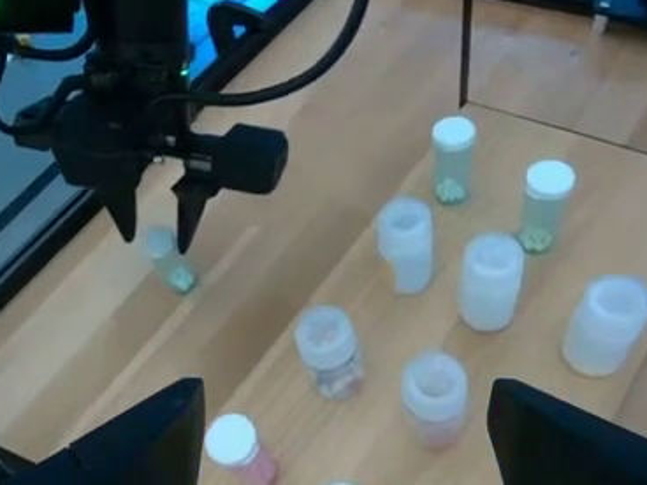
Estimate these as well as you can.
Input: How wide do my fingers need to spread to hold the pink bottle near (236, 450) (cm)? Round it. Return JSON.
Output: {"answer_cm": 2}
Input: Pick the nearer of the pink bottle near (236, 450) and the medicine bottle near (454, 130). Return JSON.
Output: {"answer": "pink bottle"}
